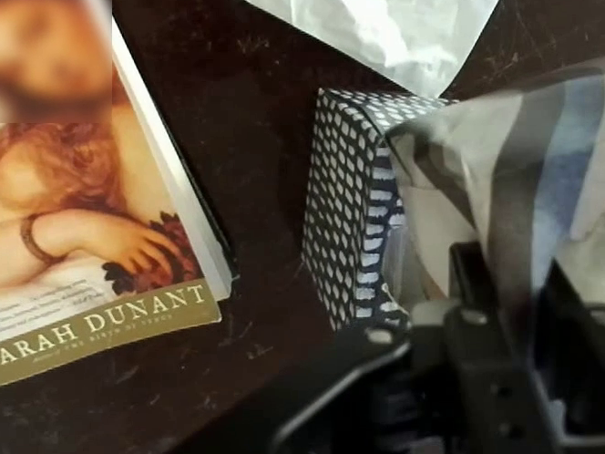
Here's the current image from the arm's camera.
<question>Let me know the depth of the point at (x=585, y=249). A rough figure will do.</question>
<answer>The depth is 6 in.</answer>
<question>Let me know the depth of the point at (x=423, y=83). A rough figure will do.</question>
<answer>The depth is 16 in.</answer>
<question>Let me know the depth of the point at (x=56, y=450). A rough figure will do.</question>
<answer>The depth is 18 in.</answer>
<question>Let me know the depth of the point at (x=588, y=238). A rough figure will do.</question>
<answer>The depth is 6 in.</answer>
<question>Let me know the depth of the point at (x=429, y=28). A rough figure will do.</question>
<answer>The depth is 15 in.</answer>
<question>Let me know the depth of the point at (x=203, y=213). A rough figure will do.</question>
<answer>The depth is 15 in.</answer>
